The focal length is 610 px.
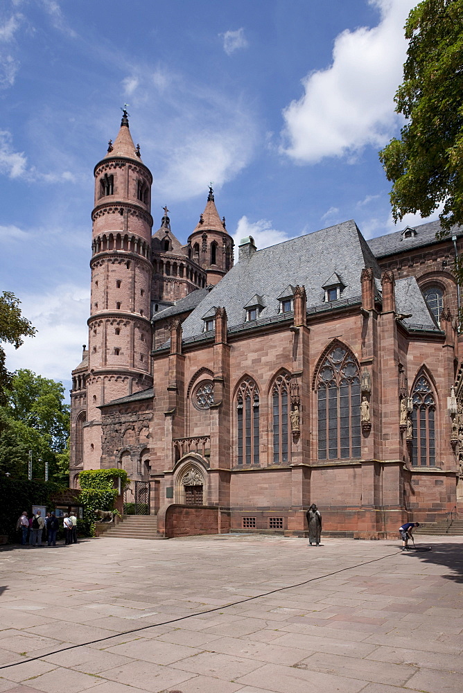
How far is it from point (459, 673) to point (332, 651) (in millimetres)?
1436

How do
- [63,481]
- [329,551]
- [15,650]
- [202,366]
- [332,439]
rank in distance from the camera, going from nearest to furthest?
[15,650]
[329,551]
[332,439]
[202,366]
[63,481]

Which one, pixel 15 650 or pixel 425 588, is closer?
pixel 15 650

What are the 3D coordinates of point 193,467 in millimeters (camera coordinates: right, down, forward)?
(-1955, 6260, 31734)

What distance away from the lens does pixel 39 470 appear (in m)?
63.5

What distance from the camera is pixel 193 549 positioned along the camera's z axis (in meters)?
21.4

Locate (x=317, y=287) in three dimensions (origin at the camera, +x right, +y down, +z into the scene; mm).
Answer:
(4481, -3066, 32094)

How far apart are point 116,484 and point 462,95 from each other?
32.0 metres

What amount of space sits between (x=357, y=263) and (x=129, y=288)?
29.3 meters

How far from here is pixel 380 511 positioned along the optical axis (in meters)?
26.0

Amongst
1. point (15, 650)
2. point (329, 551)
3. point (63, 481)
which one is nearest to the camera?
point (15, 650)

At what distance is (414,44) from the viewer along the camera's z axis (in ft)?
52.9

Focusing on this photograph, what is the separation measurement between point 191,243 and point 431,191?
63237 millimetres

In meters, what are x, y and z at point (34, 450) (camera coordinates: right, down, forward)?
(-20.21, 10.69, 62.84)

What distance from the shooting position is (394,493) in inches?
1024

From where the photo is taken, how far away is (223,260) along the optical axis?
76.8 meters

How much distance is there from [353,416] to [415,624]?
2008cm

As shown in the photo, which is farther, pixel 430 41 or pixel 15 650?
pixel 430 41

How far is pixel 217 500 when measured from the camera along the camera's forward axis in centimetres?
3039

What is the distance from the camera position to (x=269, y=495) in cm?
2973

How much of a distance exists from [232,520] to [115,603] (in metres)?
20.8

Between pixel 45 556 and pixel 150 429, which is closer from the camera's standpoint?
pixel 45 556

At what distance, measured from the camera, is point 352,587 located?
1183 centimetres
